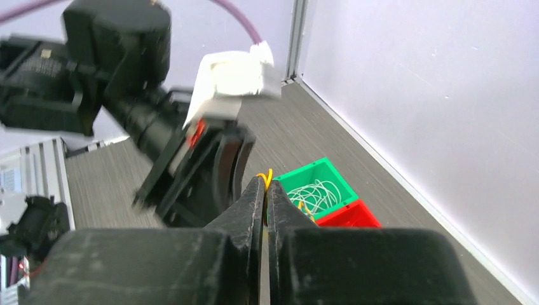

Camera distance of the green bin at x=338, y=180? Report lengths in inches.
23.4 inches.
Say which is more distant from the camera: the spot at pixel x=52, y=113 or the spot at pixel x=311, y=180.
The spot at pixel x=311, y=180.
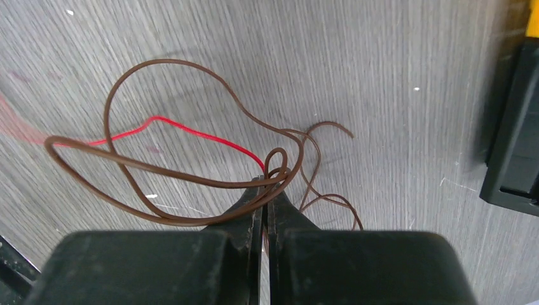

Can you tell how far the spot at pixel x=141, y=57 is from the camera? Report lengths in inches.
5.7 inches.
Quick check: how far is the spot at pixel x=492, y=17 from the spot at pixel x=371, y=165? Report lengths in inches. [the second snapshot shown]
4.8 inches.
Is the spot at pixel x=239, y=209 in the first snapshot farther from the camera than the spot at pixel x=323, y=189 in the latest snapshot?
No.
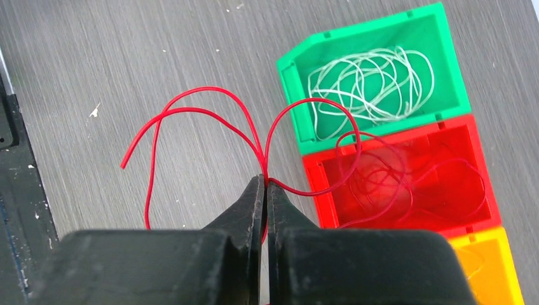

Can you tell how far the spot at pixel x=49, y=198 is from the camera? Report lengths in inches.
14.8 inches.
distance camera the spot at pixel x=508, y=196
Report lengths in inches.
14.1 inches.
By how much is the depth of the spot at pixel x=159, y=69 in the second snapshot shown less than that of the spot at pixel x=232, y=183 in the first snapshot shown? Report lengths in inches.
3.3 inches.
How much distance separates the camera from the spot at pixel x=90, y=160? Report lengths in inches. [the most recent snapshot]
14.8 inches.
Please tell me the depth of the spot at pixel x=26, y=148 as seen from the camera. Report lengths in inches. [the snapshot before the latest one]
6.1 inches.
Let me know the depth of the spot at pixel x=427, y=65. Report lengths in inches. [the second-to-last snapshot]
7.1 inches.
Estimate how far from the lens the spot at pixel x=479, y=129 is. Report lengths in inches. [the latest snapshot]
14.2 inches.
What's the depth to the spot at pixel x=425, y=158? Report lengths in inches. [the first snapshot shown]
25.1 inches.
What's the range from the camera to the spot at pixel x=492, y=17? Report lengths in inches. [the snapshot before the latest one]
6.9 inches.
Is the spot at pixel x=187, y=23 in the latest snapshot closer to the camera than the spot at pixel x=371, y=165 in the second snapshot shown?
No.
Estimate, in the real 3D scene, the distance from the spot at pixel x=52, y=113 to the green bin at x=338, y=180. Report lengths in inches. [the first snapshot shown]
19.8 inches.
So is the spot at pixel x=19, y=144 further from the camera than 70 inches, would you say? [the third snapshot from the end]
No.
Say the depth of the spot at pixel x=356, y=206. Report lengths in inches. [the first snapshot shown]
21.8 inches.
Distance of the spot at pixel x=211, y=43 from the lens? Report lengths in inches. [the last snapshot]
14.7 inches.
